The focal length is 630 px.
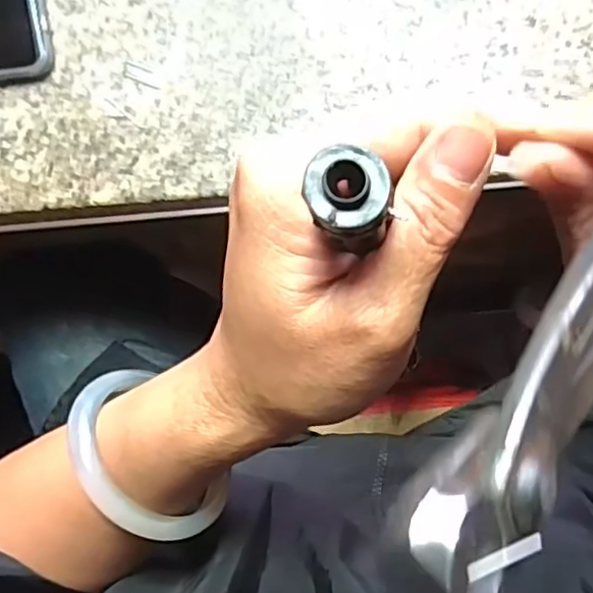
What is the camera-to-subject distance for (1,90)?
0.385 m

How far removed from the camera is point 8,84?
15.11 inches

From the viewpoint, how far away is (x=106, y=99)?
1.240 ft

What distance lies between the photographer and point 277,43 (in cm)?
36.9

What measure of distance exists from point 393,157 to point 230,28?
0.250 metres

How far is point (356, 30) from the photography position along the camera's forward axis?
36.2cm

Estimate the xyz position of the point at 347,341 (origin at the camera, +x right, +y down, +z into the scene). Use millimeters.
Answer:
(14, 12, 157)

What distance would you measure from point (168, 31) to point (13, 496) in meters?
0.255

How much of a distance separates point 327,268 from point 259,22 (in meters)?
0.255

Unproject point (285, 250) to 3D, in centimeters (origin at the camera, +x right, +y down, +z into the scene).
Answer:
(-0.1, -1.0, 15.8)

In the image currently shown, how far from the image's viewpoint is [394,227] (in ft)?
0.499

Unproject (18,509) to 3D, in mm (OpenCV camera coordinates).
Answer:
(-101, 82, 247)

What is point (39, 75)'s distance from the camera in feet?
1.241

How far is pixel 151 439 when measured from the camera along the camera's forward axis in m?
0.210

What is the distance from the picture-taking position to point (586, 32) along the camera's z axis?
0.341m

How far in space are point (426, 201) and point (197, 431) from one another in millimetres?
102

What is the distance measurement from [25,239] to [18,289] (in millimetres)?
41
